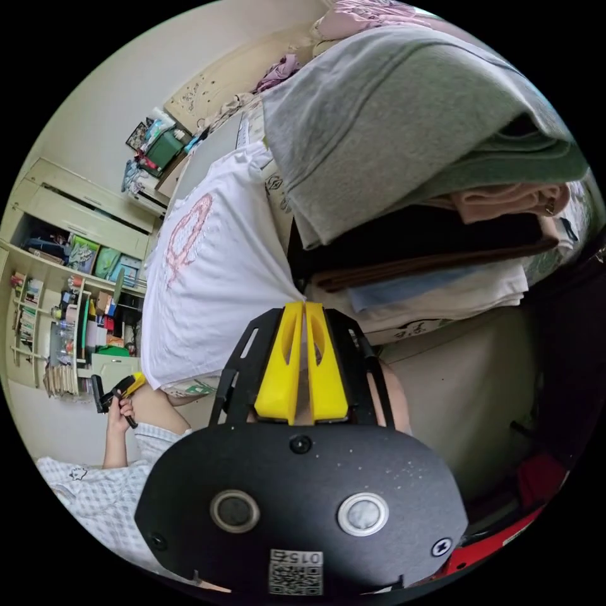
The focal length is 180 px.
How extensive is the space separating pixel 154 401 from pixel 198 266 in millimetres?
540

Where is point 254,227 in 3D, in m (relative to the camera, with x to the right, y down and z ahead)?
(-0.103, -0.175, 0.366)

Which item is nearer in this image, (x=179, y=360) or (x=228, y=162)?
(x=179, y=360)

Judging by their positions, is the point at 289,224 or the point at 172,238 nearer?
the point at 289,224

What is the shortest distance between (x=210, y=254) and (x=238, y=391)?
1.450ft

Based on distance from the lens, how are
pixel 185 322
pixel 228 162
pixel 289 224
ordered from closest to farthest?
pixel 289 224 < pixel 185 322 < pixel 228 162

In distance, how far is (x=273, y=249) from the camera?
0.333 m

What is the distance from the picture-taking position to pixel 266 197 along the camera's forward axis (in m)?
0.375

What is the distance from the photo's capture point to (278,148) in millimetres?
159

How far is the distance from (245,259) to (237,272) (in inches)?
1.30

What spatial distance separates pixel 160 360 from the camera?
1.558 ft

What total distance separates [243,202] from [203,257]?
0.591 feet

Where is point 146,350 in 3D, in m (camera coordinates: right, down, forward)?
(-0.625, 0.177, 0.541)

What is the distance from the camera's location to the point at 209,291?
0.386 meters

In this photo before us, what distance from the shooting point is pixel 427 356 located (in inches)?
27.24

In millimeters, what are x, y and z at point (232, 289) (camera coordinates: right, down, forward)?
(-144, -35, 357)

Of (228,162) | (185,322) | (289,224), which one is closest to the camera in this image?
(289,224)

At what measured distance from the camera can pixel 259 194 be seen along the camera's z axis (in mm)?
387

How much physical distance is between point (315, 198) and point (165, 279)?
62.5 cm

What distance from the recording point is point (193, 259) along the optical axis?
451mm

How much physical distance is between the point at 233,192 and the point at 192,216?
23.2cm

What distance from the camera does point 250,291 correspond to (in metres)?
0.341
